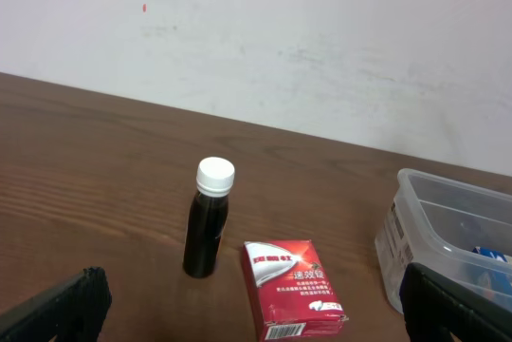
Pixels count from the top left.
Q: Is the bottle positioned less than 7 centimetres from the arm's fingertips?
Options: Yes | No
A: No
Q: Along the gripper's own up/down axis, how far is the red carton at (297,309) from the gripper's pointing line?
Options: 13.3 centimetres down | 13.3 centimetres up
A: 13.3 centimetres down
Q: What's the straight-line gap from fingertip to the white cap?
Options: 14.9 centimetres | 22.2 centimetres
A: 14.9 centimetres
Q: I need to center on the red carton. Shift left or right?
Options: right | left
A: right
Q: Looking down the gripper's axis, how far ahead of the tips is the red carton?
Options: 5.7 centimetres | 10.0 centimetres
A: 10.0 centimetres
